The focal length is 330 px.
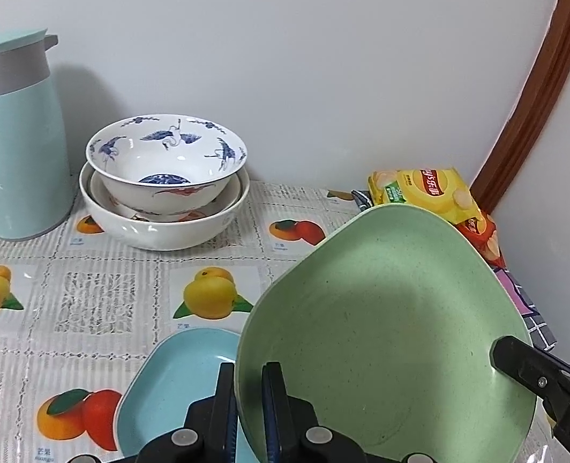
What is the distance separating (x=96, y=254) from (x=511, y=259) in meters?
0.781

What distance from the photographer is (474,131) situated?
1.930ft

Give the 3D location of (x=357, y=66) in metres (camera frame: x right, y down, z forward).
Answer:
(0.114, -0.254, 0.450)

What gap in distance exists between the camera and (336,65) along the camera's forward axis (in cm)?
44.1

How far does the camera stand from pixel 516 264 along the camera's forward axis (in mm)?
604

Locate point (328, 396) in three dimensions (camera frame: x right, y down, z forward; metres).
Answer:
(0.019, 0.067, 0.123)

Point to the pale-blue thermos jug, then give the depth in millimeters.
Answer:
(13, 147), 240 millimeters

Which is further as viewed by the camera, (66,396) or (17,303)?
(17,303)

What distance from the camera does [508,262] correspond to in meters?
0.627

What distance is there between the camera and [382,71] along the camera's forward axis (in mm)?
462

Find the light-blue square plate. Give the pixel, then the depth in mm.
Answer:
[173, 388], 231 mm

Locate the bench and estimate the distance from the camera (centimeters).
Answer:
(39, 303), 25.1 centimeters

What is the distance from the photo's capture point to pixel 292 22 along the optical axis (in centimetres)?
38.4

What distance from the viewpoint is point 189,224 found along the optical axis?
0.298m

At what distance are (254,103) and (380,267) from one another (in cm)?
36.1

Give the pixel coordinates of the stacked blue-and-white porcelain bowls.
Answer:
[165, 185]

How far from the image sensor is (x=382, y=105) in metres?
0.505

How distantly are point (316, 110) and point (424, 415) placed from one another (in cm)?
44.6

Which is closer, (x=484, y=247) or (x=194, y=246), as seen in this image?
(x=194, y=246)

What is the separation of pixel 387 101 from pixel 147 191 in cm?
40.9
